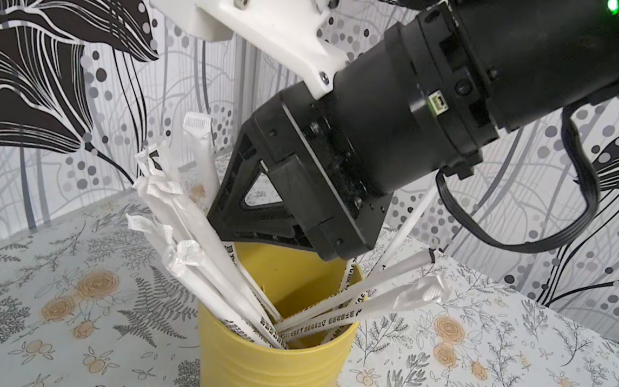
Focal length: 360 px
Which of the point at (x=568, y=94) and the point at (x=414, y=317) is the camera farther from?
The point at (x=414, y=317).
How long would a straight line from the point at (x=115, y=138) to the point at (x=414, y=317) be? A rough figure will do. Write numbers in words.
Forty-seven centimetres.
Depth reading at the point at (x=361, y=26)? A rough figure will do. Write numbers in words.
Fifty-seven centimetres.
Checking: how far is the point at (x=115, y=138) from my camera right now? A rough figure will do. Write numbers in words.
Fifty-four centimetres.
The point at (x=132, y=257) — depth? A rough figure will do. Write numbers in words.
Forty-four centimetres.
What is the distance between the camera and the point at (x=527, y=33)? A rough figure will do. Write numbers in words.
Twelve centimetres.
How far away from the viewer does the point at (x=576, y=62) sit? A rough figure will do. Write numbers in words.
Eleven centimetres.
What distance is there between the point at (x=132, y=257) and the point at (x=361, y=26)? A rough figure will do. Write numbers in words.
Forty-five centimetres.
